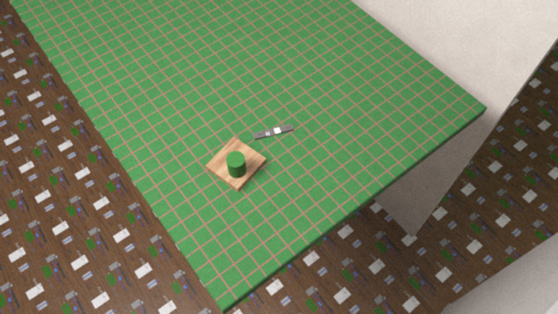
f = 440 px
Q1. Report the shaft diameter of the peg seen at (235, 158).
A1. 35 millimeters

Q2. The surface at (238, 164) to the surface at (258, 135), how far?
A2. 115 millimeters

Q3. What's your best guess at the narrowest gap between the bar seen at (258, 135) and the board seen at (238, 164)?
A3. 25 millimeters

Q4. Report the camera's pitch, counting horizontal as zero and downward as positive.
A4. 59°

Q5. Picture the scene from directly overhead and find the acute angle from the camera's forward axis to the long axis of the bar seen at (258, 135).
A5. 73°

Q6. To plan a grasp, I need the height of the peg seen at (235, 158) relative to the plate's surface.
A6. 44 millimeters

